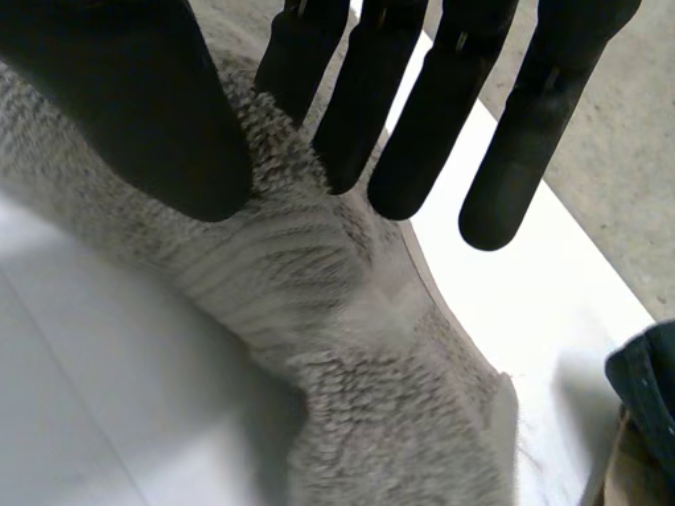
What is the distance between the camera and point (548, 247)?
43.5 centimetres

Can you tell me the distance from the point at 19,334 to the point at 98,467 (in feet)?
0.118

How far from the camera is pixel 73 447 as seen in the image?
117 mm

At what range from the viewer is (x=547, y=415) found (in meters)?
0.265

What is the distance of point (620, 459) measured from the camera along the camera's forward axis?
25.9 centimetres

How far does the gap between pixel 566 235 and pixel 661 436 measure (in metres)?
0.299

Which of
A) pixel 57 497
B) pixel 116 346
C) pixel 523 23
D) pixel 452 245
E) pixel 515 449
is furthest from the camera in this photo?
pixel 523 23

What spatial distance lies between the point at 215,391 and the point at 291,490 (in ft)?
0.111

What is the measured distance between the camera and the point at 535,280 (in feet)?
1.199

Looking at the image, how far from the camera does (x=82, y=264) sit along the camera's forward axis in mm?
138

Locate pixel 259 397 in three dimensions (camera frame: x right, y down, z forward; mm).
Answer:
(-23, 42, 154)

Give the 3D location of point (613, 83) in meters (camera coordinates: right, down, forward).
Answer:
(0.275, -0.169, 0.516)

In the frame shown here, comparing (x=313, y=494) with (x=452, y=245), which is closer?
(x=313, y=494)

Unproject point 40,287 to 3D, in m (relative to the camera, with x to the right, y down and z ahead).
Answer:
(-0.075, 0.009, 0.129)

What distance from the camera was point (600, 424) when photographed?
29.6 centimetres

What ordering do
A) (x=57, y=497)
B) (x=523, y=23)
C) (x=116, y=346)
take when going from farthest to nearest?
(x=523, y=23) > (x=116, y=346) > (x=57, y=497)

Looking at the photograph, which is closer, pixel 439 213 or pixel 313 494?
pixel 313 494

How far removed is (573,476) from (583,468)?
0.040ft

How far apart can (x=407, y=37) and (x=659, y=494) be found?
23.6 centimetres

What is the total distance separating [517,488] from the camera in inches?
8.60

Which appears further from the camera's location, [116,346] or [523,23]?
[523,23]

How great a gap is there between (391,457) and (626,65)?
1.671 feet

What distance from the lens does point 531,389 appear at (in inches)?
10.68
